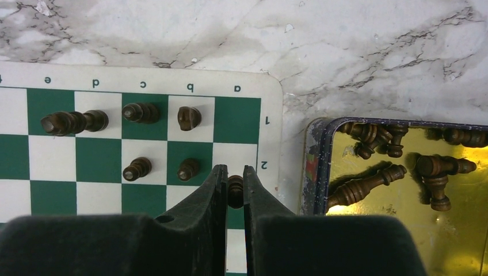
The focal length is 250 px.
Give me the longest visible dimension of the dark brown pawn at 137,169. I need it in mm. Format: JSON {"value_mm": 25}
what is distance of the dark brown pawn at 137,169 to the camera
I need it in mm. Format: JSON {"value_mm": 185}
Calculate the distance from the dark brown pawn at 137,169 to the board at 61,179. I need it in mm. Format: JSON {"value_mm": 75}
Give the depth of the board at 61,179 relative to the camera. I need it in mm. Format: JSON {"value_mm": 204}
